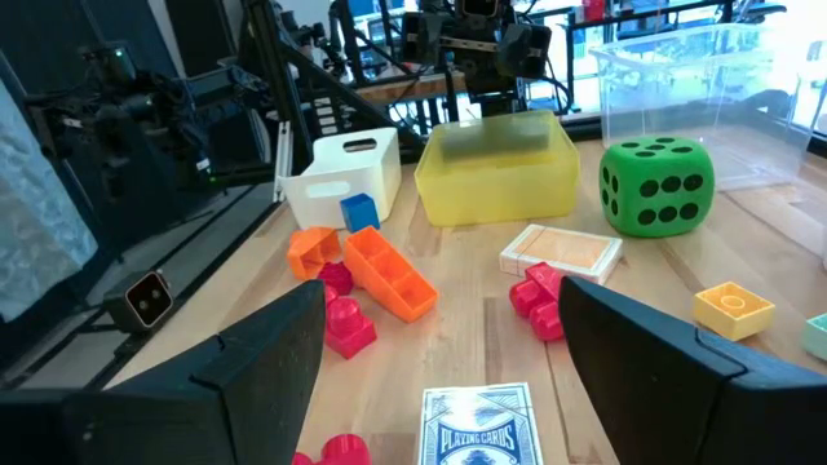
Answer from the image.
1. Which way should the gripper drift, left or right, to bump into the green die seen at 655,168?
right
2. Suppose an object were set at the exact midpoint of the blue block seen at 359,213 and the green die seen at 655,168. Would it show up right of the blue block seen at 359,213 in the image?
yes
